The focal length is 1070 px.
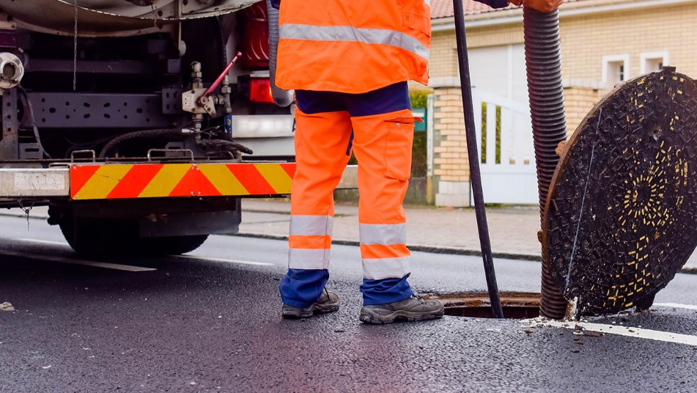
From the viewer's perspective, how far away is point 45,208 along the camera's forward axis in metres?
14.6

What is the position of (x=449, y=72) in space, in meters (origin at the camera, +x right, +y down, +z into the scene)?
(2.06, -2.53, 21.71)

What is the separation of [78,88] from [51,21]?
1.61ft

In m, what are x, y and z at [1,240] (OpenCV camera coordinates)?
(-2.90, 0.37, 8.90)

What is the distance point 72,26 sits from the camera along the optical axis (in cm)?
554

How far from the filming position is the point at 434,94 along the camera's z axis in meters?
13.7

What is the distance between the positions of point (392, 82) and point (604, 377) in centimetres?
138

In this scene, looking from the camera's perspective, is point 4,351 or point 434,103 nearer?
point 4,351

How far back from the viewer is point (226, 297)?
506 cm

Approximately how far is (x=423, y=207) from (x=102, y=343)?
10033 mm

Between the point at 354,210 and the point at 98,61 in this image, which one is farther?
the point at 354,210

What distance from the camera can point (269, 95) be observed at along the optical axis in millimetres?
6279

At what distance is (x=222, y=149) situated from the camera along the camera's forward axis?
19.7 ft

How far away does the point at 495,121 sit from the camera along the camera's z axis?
44.0 ft

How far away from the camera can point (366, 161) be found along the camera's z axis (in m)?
4.11

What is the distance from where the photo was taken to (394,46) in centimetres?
403

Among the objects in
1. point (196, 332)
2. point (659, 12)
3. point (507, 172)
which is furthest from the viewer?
point (659, 12)

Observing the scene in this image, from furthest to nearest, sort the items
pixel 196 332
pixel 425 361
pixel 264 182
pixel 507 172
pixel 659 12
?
pixel 659 12, pixel 507 172, pixel 264 182, pixel 196 332, pixel 425 361

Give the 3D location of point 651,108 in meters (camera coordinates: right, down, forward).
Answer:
(1.08, -0.31, 3.83)

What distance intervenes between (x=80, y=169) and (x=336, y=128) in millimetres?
1446

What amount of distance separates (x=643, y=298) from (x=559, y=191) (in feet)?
2.25

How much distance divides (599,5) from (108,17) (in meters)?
15.0
